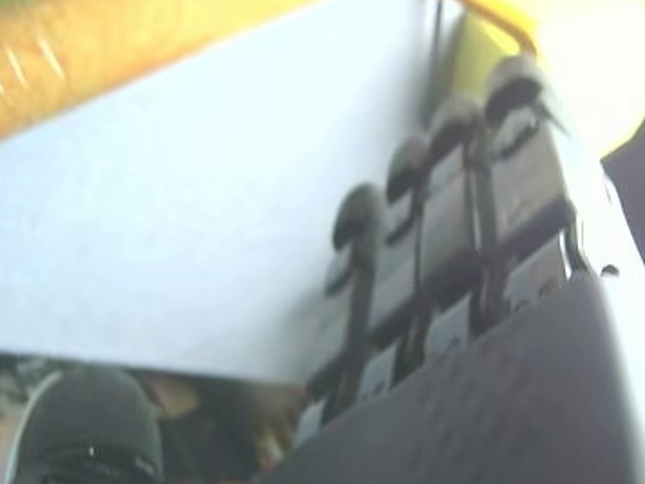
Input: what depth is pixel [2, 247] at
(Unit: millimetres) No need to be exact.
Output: 326
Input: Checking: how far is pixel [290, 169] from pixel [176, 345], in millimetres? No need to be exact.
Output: 210
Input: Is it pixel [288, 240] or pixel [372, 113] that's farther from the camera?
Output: pixel [288, 240]
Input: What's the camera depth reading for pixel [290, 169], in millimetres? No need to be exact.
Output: 415
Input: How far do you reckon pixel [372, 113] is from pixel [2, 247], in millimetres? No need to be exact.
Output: 237
